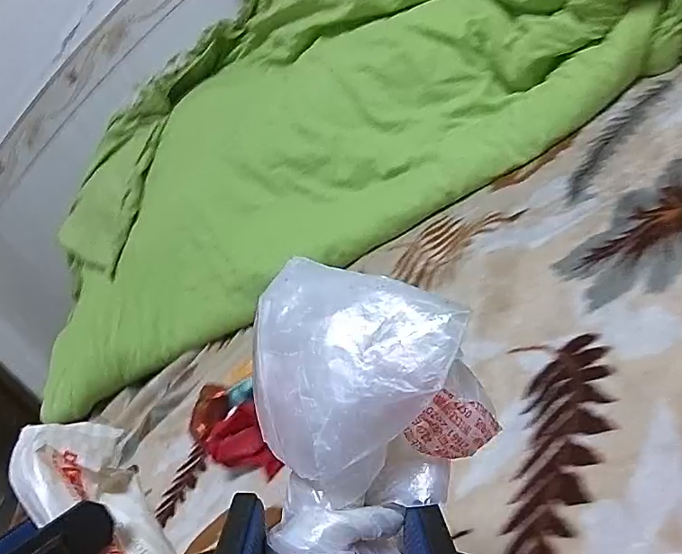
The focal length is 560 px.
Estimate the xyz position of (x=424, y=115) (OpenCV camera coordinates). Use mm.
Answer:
(110, -216, 709)

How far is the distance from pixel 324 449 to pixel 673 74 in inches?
24.82

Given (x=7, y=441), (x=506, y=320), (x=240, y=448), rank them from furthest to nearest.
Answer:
(x=7, y=441)
(x=240, y=448)
(x=506, y=320)

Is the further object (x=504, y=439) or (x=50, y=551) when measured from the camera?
(x=504, y=439)

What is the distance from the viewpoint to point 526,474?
26.1 centimetres

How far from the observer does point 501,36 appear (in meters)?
0.67

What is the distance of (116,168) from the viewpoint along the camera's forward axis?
0.89 m

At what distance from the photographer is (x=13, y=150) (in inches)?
43.94

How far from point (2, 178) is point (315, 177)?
87.7 cm

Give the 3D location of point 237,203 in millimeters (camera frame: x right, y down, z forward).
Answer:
(-146, -107, 778)

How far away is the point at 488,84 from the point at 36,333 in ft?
4.16

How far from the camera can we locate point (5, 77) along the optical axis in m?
1.04

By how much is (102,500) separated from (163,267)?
0.64 meters

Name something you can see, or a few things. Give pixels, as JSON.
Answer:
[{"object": "knotted clear plastic bag", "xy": [353, 394]}]

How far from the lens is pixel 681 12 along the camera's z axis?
51.0cm

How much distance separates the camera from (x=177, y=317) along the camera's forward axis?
2.535ft

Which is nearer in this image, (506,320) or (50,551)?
(50,551)

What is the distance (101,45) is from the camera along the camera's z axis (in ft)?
3.33
